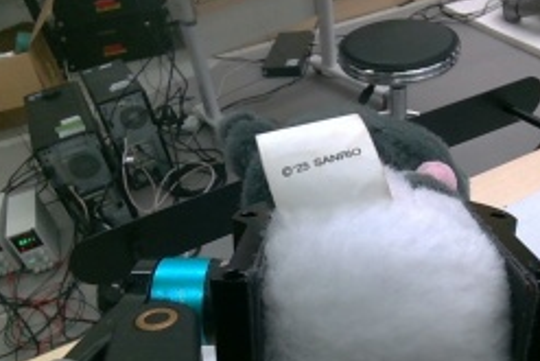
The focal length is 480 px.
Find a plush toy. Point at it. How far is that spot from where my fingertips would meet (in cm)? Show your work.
Where the fingertips would meet: at (364, 247), depth ≈ 11.4 cm
Plush toy: at (385, 294), depth ≈ 7.3 cm
Ahead = object depth − fingertip depth = 7.3 − 11.4 = -4.1 cm
Right of the fingertips ≈ 0.0 cm
Down from the fingertips ≈ 0.5 cm
Straight-line distance = √(ahead² + right² + down²) = √((-4.1)² + 0.0² + 0.5²) = 4.1 cm
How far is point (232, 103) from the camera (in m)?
2.033
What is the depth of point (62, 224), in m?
1.499
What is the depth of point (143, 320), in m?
0.069
